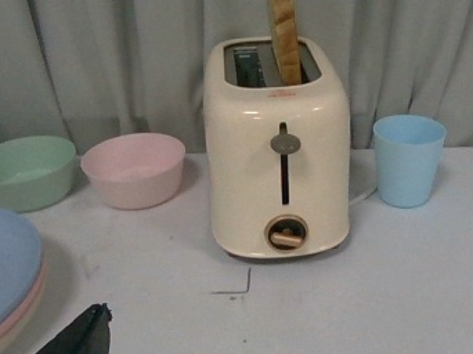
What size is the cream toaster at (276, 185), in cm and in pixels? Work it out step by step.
Actual size ≈ 19.7 cm
Edges: (276, 61), (276, 257)
Size in pixels = 257 - 61 = 196 px
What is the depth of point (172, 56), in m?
0.64
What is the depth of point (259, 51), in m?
0.60
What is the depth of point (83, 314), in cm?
9.4
